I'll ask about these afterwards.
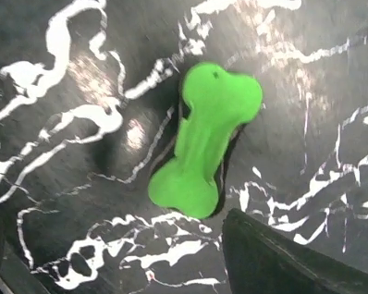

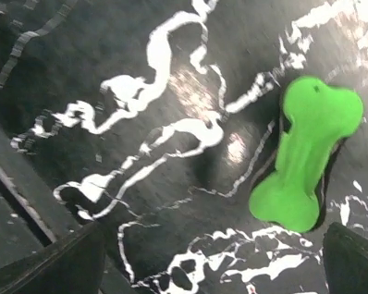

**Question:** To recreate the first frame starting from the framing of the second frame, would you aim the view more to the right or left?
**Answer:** Right

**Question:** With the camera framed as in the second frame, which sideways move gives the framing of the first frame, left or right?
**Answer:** Right

